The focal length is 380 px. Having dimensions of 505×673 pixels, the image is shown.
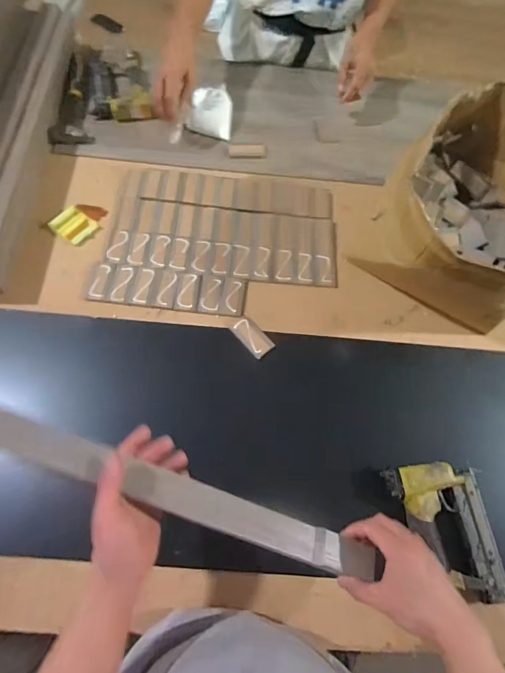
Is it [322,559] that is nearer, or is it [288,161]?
[322,559]

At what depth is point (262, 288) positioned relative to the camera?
28.39 inches

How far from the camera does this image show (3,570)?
0.65 m

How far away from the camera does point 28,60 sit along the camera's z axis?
0.75 m

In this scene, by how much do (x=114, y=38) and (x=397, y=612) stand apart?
7.242ft

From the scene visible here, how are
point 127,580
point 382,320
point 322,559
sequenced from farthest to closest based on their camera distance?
1. point 382,320
2. point 322,559
3. point 127,580

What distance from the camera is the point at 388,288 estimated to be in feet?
2.40

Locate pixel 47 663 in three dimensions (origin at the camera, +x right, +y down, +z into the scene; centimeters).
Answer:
(-18.7, 29.9, 35.0)

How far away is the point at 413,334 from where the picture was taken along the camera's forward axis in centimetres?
71.3

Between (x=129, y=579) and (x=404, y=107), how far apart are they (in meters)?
1.14

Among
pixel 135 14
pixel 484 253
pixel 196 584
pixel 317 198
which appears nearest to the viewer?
pixel 196 584

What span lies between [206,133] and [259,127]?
12.2 centimetres

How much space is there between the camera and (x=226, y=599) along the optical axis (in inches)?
21.09

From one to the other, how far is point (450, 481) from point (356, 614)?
9.04 inches

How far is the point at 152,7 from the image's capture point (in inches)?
70.40

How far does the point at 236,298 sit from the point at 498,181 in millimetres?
554

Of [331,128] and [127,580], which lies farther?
[331,128]

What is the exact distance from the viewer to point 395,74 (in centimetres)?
185.9

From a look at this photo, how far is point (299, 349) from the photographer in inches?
27.91

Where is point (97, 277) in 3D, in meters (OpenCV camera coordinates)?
(-0.284, -0.108, 0.701)

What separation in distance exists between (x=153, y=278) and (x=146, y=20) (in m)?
1.73

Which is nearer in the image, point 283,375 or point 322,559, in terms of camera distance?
point 322,559

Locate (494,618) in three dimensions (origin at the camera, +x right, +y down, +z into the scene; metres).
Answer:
(0.339, 0.396, 0.538)
